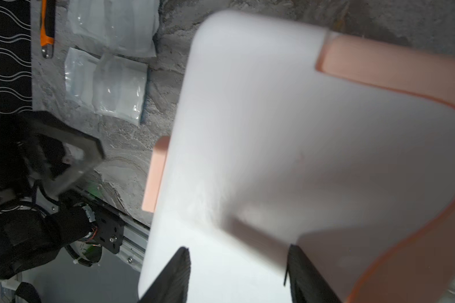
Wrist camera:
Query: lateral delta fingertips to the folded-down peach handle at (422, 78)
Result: Right 7.0cm
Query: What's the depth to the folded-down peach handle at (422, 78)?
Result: 7.6cm
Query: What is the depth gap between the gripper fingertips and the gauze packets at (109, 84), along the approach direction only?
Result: 28.4cm
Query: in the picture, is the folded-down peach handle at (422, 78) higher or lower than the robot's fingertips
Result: Higher
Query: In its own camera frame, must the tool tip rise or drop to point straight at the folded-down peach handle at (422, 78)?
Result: Up
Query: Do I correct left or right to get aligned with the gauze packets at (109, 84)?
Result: Left
